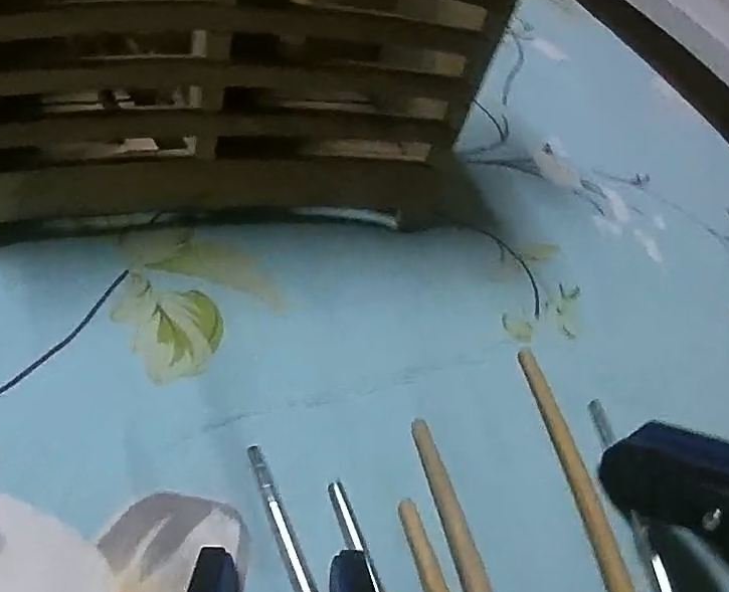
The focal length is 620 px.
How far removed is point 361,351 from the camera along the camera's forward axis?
0.540 ft

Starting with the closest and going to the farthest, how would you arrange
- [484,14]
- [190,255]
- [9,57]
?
[9,57]
[484,14]
[190,255]

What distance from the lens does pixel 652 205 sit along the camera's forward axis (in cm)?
27.3

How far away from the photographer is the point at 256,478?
0.132 m

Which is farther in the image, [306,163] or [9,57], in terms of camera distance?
[306,163]

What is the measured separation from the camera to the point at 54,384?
0.132 metres

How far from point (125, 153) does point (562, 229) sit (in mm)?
160

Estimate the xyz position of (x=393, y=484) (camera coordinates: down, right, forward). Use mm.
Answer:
(44, 7, 141)

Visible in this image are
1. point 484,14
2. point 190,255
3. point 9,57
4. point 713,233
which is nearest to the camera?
point 9,57

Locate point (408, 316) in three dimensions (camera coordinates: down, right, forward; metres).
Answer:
(0.006, 0.013, 0.178)

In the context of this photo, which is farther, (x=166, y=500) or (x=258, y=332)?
(x=258, y=332)

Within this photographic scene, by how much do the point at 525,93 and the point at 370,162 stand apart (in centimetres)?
16.6

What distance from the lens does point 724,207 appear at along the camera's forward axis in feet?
1.010

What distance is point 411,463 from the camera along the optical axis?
14.6cm

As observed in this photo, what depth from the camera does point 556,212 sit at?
239 millimetres

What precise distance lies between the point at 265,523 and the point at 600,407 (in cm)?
10.8

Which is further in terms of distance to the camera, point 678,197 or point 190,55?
point 678,197

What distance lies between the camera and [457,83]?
16.7 cm

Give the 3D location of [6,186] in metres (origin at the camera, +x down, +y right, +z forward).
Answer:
(-0.033, -0.092, 0.143)

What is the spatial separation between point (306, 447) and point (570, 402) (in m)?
0.082

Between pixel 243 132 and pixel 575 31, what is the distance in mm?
367

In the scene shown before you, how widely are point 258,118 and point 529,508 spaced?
12.1cm

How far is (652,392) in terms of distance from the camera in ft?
0.621
